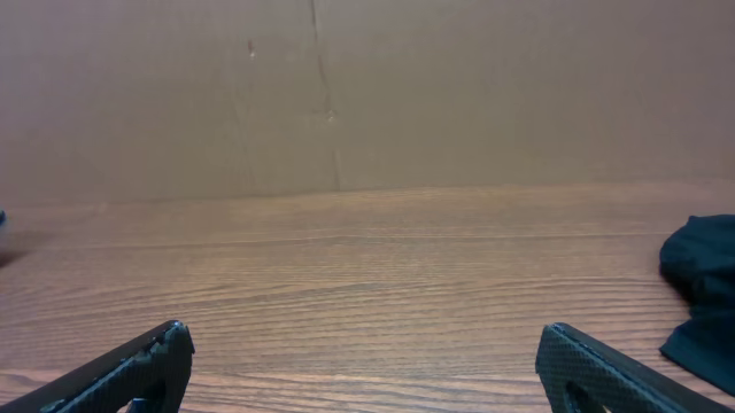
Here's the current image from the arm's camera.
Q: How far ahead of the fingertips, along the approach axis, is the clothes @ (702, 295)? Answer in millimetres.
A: To be level with the clothes @ (702, 295), the gripper must still advance 185 mm.
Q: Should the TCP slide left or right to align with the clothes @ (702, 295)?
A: To line up with the clothes @ (702, 295), the gripper must shift right.
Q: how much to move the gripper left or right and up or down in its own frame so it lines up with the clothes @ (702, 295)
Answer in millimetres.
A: To line the gripper up with the clothes @ (702, 295) in its own frame, it should move 288 mm to the right and 130 mm down.
